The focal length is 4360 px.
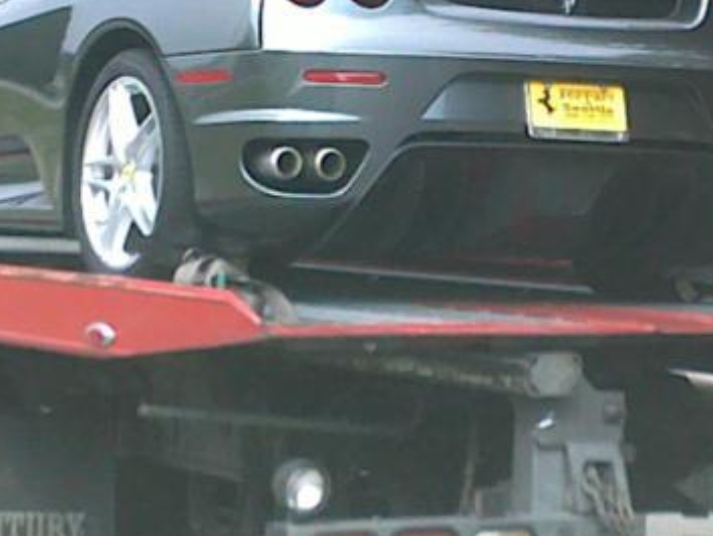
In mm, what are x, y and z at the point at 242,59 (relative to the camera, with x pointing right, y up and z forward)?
(-325, 595, 12430)

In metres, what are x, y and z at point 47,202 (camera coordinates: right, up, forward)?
(-1.01, 0.21, 14.29)

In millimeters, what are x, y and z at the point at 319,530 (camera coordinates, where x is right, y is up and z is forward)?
(-92, -651, 10791)

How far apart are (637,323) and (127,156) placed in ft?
7.50

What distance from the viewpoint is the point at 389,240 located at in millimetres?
13032

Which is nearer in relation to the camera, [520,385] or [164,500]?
[520,385]

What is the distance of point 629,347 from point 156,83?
192 cm

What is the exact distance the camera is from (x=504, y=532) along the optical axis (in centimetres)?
1097

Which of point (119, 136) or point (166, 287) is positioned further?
point (119, 136)

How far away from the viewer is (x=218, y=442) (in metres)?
12.6

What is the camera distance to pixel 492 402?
11968 mm

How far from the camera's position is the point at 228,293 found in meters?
10.6

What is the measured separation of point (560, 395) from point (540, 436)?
129mm

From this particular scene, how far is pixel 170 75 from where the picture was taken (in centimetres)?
1293

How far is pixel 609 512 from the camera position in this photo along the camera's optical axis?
438 inches

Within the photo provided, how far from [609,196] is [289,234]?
1141mm

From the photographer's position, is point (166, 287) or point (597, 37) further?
point (597, 37)

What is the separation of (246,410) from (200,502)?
1.65m

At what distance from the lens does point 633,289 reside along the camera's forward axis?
14.5 metres

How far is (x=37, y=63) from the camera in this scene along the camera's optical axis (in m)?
14.4

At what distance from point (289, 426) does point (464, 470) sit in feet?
1.93
